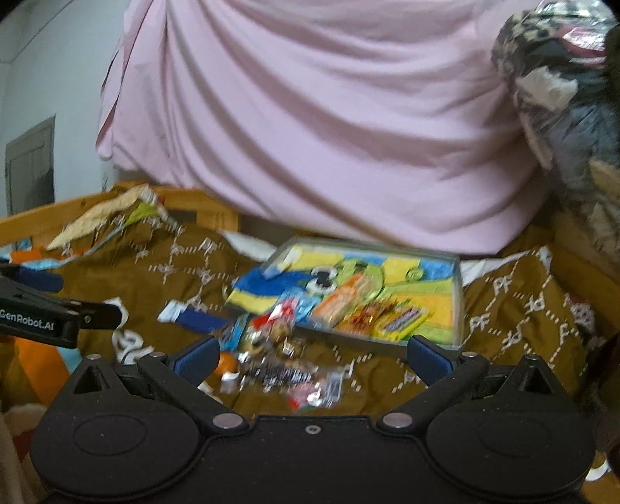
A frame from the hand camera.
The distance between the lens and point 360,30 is forty-eight centimetres.
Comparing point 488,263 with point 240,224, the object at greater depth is point 240,224.
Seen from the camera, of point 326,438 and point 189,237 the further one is point 189,237.
